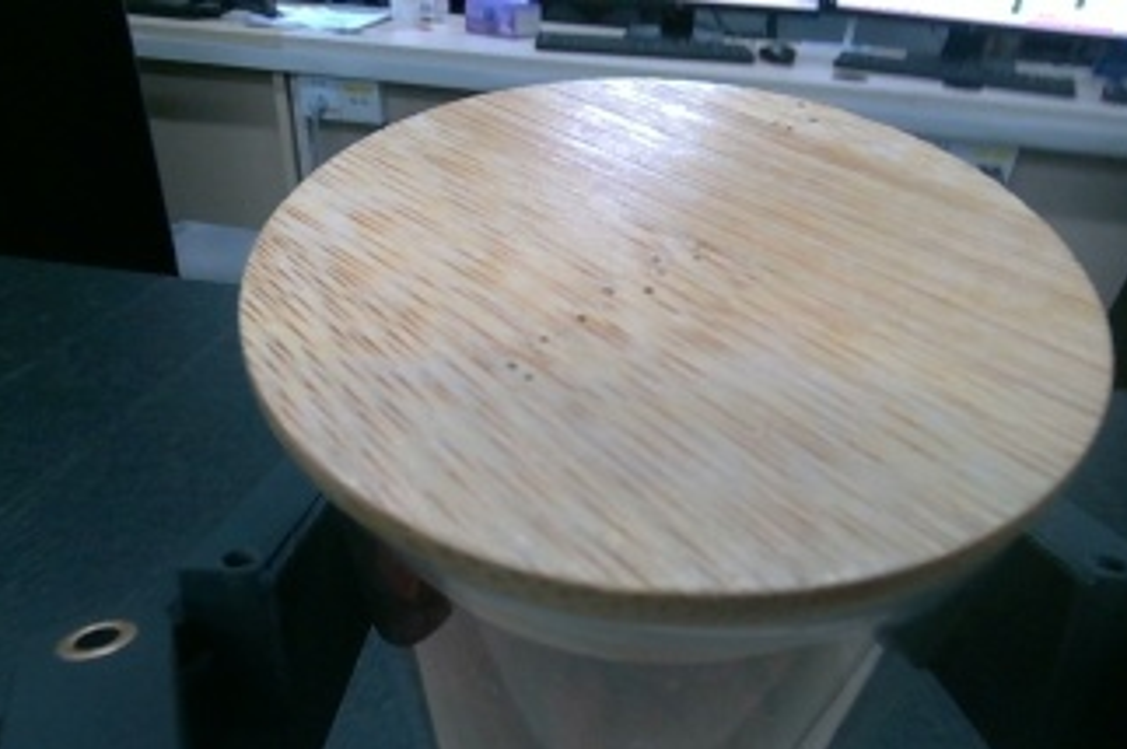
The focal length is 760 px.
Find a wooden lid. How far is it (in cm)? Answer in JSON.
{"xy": [680, 341], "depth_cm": 6.6}
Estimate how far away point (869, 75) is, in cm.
151.0
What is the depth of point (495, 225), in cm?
7.8
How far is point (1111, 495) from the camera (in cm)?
24.5
